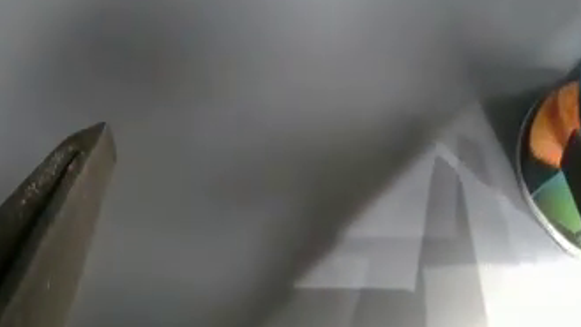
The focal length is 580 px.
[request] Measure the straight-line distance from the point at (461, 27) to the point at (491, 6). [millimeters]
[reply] 13
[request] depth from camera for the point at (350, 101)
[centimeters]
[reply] 17.7
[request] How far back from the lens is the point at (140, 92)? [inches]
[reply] 7.0
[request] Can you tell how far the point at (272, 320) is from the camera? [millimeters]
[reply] 162
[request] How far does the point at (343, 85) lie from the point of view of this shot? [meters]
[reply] 0.178
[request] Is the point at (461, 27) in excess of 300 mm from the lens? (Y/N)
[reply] N
